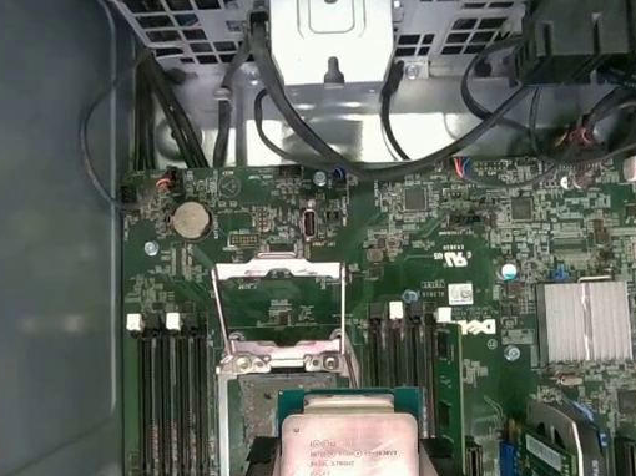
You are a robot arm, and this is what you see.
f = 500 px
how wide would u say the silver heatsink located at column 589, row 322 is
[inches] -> It's about 1.9 in across.
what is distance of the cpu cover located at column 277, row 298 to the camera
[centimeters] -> Somewhere near 27.0 cm.
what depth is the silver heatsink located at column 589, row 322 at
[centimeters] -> Maybe 25.6 cm.
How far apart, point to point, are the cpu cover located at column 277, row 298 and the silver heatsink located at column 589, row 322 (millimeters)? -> I get 164 mm.
